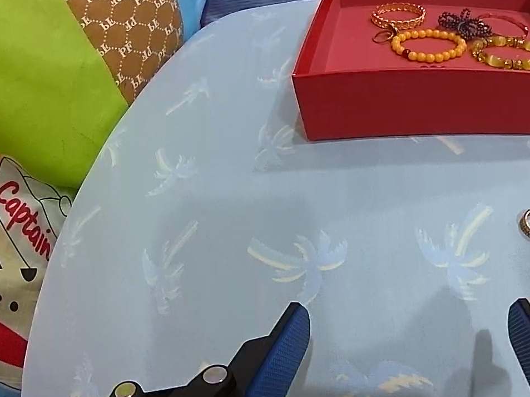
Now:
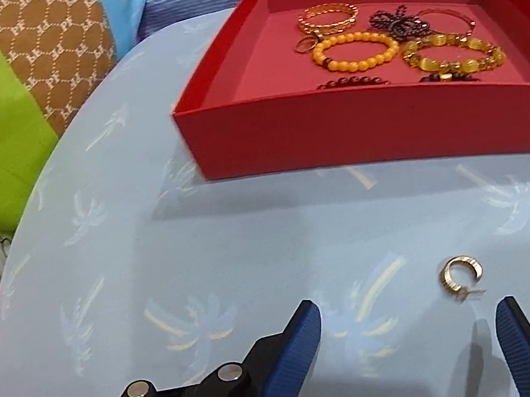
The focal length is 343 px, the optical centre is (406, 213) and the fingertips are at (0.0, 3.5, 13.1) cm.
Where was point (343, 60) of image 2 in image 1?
[421, 52]
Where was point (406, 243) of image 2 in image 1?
[491, 198]
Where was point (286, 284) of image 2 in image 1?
[393, 226]
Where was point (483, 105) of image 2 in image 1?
out of view
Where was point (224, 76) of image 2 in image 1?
[319, 55]
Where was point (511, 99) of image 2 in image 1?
out of view
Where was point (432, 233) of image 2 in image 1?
[511, 191]
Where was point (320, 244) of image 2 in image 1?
[421, 195]
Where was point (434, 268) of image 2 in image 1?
[515, 217]
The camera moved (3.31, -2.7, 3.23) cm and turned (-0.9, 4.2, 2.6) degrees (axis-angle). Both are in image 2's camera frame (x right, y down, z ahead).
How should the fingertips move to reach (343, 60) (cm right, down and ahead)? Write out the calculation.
Match in image 1: (421, 52)
Lens distortion: too large to triangulate
Depth ≈ 22.9 cm
Right of the camera ≈ -4.5 cm
Down from the camera ≈ -11.1 cm
Offset = (right, down, depth) − fingertips = (-4.5, -11.1, 22.9) − (0.0, 3.5, 13.1) = (-4.5, -14.6, 9.8) cm
Between the fingers? no
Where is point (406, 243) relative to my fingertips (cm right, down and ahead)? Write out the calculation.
Match in image 1: (491, 198)
Lens distortion: small
Without the rotation = (491, 198) rotated by (0.9, -4.2, -2.6) degrees = (464, 190)
Shift in x = 464 − 406 = 58 px
Pixels from centre = 464 − 406 = 58 px
Depth = (focal length × move right − pixels from centre × move ahead) ÷ shift = (343 × 3.31 − 58 × 3.23) ÷ 58 = (1135.33 − 187.34) ÷ 58 = 947.99 ÷ 58 = 16.3 cm
Right of the camera = (x − centre x) × depth ÷ focal length = (406 − 406) × 16.3 ÷ 343 = 0.0 cm
Down from the camera = (y − centre y) × depth ÷ focal length = (243 − 213) × 16.3 ÷ 343 = 1.4 cm
Offset = (right, down, depth) − fingertips = (0.0, 1.4, 16.3) − (0.0, 3.5, 13.1) = (0.0, -2.1, 3.2) cm
Between the fingers? no
